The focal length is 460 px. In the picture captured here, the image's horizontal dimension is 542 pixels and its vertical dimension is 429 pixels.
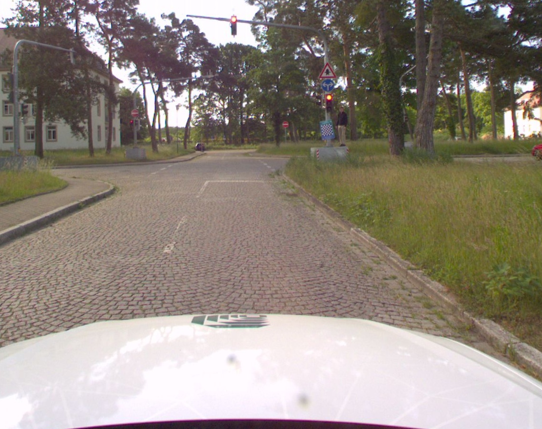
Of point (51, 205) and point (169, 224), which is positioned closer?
point (169, 224)

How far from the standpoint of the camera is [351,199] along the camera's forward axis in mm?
10138

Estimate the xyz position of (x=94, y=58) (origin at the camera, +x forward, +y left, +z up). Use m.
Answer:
(34.21, 14.20, 12.17)

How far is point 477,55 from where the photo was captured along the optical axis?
24332 mm

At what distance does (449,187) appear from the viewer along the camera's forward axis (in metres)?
7.13

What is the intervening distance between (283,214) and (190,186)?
6.46 metres

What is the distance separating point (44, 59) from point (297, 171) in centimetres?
2474

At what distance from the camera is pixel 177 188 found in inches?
592

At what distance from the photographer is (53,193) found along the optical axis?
44.3ft

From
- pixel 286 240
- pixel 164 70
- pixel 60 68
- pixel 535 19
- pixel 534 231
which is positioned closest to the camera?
pixel 534 231

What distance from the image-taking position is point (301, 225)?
8.77 m

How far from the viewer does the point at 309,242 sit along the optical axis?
291 inches

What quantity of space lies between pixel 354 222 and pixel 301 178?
7.33m

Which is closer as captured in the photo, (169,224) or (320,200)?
(169,224)

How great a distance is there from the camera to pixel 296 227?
8.55 metres

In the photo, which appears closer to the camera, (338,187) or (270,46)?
(338,187)

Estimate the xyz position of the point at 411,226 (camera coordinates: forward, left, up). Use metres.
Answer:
(6.59, -1.85, -0.13)

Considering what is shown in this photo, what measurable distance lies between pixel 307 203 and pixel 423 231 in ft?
18.2

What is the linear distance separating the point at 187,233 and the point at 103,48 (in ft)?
111

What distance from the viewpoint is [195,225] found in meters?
8.42

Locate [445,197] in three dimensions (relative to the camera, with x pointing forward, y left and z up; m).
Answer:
(7.28, -2.57, 0.29)

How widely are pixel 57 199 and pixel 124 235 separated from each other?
18.3ft

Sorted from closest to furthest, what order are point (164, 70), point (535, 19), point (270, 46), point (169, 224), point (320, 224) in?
point (169, 224), point (320, 224), point (535, 19), point (164, 70), point (270, 46)
